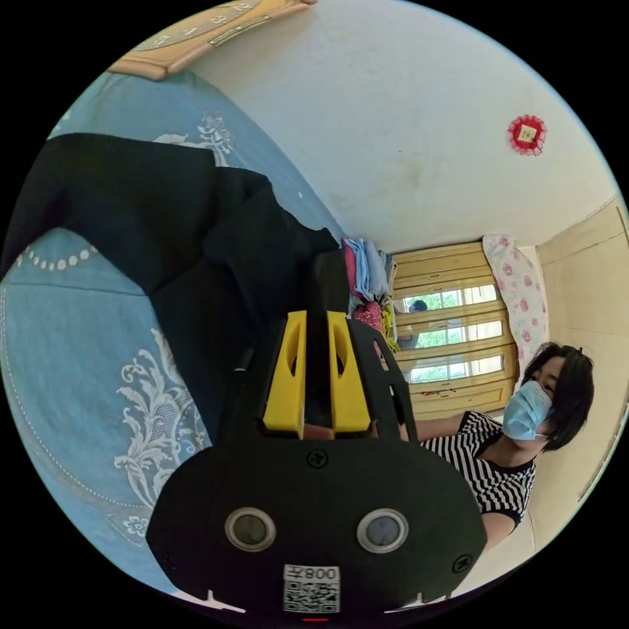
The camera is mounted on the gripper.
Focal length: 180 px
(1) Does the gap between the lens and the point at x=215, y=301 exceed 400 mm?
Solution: No.
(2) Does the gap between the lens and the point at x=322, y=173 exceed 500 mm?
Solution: Yes.
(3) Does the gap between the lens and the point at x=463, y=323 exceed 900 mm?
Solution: Yes.
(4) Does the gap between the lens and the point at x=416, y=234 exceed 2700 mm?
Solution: No.
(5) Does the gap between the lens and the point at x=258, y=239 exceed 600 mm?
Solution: No.
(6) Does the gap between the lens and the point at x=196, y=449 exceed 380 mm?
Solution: No.
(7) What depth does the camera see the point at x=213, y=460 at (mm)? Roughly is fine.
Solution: The point at x=213, y=460 sits about 43 mm away.
